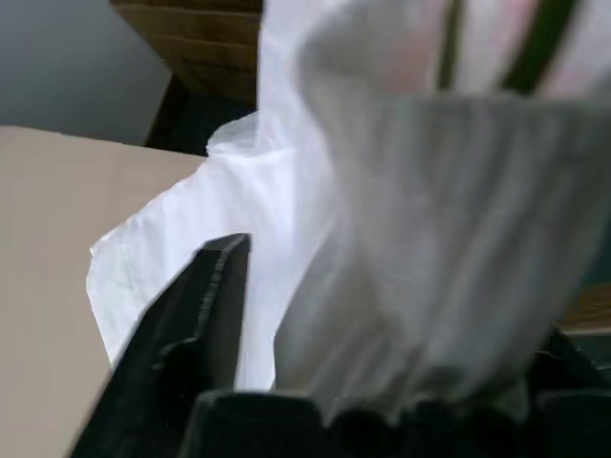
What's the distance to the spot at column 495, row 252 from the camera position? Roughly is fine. approx. 96 mm
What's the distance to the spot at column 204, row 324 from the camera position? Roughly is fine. approx. 65 mm
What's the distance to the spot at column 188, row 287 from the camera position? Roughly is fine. approx. 72 mm
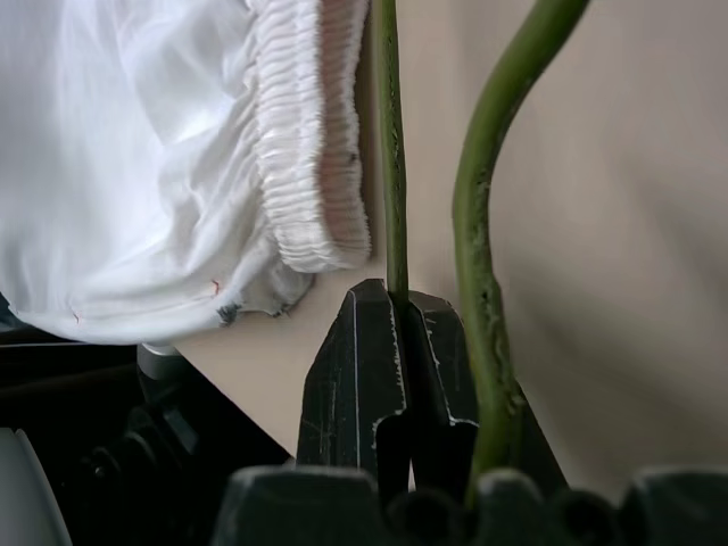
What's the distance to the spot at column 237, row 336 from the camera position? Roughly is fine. approx. 152 mm
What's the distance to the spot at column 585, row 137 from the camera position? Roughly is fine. approx. 89 mm
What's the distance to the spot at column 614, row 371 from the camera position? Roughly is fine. approx. 90 mm
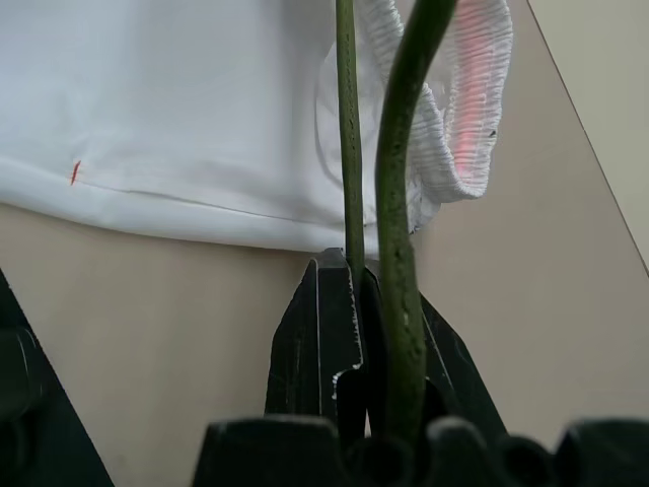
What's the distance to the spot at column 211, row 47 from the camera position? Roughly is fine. approx. 215 mm
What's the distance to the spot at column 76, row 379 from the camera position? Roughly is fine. approx. 167 mm
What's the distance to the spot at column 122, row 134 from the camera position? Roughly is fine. approx. 190 mm
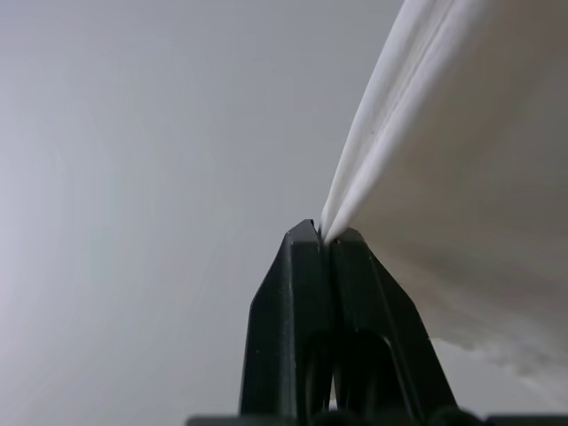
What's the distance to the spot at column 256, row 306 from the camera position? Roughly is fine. approx. 71 mm
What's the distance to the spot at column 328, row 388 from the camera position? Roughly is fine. approx. 67 mm
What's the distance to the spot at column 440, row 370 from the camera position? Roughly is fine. approx. 62 mm
